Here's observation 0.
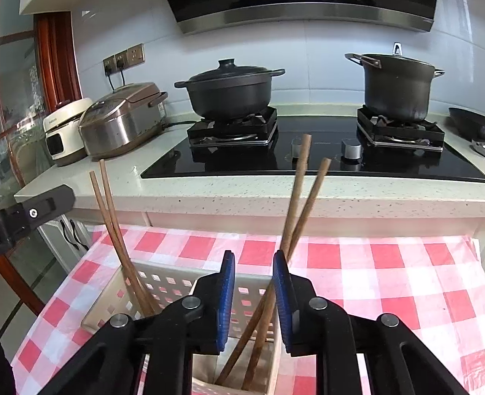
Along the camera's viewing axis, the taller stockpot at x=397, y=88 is 16.5 inches out.
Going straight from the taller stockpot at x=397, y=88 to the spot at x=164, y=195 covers 22.1 inches.
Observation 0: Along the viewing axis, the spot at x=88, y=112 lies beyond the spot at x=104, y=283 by 10.8 inches.
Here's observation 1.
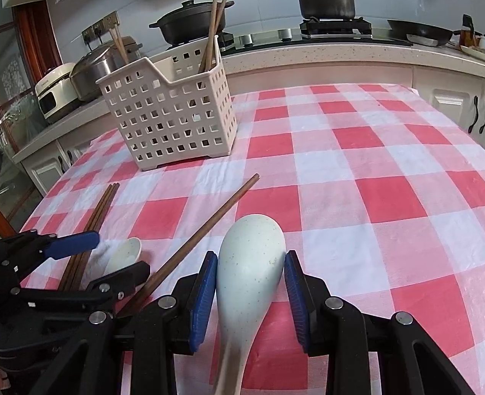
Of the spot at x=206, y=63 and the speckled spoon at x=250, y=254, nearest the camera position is the speckled spoon at x=250, y=254.
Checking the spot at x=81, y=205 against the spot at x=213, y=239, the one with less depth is the spot at x=213, y=239.
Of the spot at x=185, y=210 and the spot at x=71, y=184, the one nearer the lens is the spot at x=185, y=210.
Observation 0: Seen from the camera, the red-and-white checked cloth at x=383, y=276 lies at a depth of 11.8 inches.
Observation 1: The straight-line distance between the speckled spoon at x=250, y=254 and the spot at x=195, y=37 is 29.8 inches.
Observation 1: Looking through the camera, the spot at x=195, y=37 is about 24.3 inches away.
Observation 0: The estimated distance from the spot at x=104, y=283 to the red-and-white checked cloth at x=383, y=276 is 19.0 inches.
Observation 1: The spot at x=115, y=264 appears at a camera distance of 7.3 inches.
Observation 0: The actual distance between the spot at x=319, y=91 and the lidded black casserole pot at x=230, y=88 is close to 17.5 inches.
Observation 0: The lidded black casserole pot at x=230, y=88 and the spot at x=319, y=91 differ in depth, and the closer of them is the lidded black casserole pot at x=230, y=88.
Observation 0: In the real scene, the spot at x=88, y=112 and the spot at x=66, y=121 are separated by 7.6 inches, point to point.
